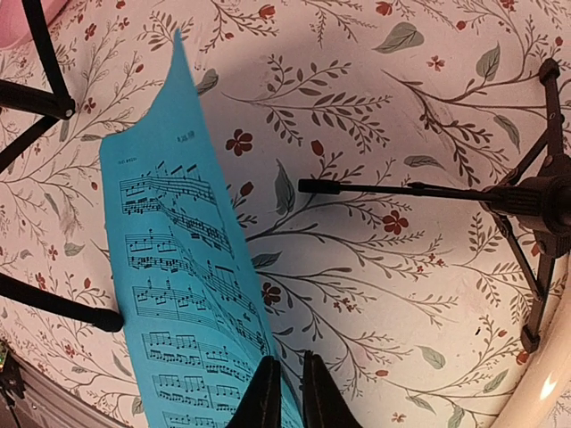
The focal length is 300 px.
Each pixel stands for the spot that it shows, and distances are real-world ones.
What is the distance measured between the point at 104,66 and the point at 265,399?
262 millimetres

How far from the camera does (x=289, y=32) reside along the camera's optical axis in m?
0.172

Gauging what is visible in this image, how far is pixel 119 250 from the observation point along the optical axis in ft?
0.680

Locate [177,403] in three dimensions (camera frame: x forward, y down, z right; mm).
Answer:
(208, 159, -90)

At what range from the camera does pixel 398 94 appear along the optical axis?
0.532 feet

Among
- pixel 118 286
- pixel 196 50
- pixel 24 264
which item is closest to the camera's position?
pixel 196 50

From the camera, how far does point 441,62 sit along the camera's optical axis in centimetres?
15.5

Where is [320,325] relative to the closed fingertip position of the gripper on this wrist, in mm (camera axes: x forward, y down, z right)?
(87, 19, 20)

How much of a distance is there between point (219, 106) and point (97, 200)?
12.5 centimetres

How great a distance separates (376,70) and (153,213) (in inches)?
6.81

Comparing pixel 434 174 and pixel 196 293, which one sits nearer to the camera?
pixel 434 174

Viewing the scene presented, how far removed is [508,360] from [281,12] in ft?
0.935

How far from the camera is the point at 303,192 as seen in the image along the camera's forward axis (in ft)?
0.550

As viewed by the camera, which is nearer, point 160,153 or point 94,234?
point 160,153

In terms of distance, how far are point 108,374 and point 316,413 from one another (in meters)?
0.260

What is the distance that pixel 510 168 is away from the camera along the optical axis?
0.493ft

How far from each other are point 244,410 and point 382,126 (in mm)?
157

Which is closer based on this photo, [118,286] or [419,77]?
[419,77]

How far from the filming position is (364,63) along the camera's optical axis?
16.5cm

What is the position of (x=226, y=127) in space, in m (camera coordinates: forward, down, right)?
(0.184, -0.054, -0.038)

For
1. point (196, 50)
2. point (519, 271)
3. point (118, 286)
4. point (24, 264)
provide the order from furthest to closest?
point (24, 264)
point (118, 286)
point (196, 50)
point (519, 271)

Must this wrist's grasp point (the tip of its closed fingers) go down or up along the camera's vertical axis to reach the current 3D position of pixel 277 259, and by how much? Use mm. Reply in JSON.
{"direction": "up", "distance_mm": 23}

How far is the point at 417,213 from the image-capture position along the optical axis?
0.540ft

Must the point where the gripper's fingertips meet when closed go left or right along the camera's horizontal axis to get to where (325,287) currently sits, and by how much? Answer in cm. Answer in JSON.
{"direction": "right", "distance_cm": 2.2}

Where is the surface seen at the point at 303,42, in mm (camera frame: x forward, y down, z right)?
(171, -107, 11)

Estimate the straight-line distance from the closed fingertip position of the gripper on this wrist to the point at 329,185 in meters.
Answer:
0.097

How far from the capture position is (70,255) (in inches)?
8.70
